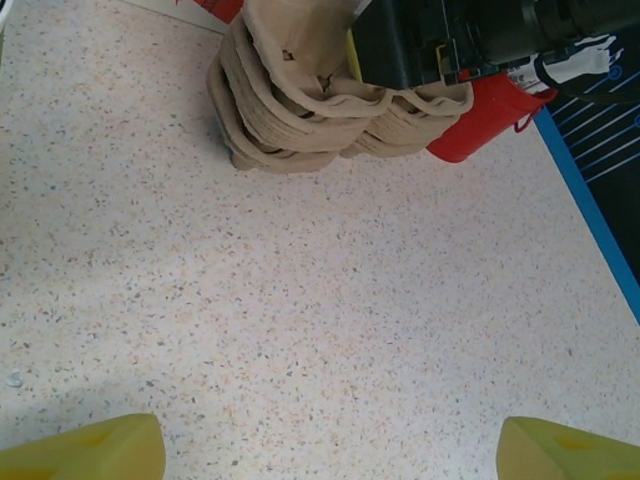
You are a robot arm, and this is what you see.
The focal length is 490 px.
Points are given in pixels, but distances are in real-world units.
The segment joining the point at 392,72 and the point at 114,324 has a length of 23.3 centimetres.
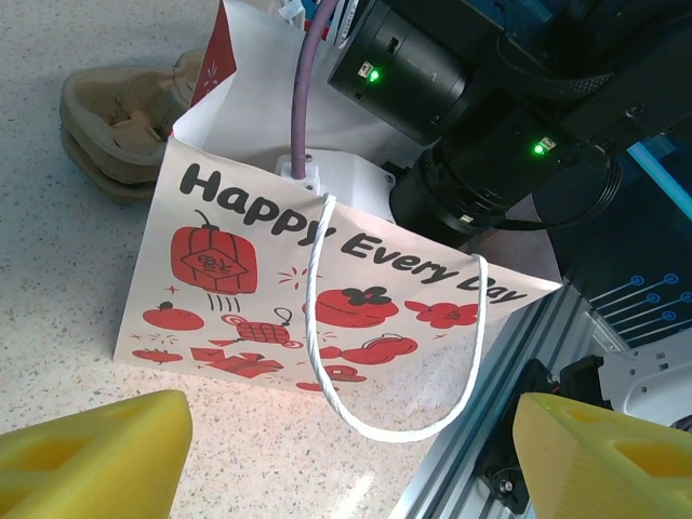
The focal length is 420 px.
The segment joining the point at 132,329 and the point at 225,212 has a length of 15.7 centimetres.
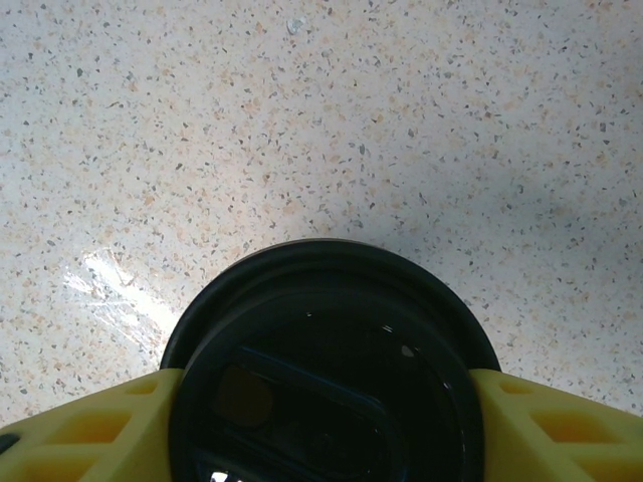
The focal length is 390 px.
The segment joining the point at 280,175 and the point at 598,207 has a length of 16.6 centimetres.
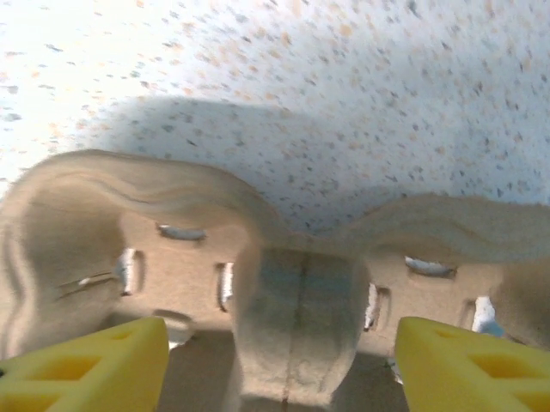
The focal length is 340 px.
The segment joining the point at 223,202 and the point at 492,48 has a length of 12.2 centimetres.
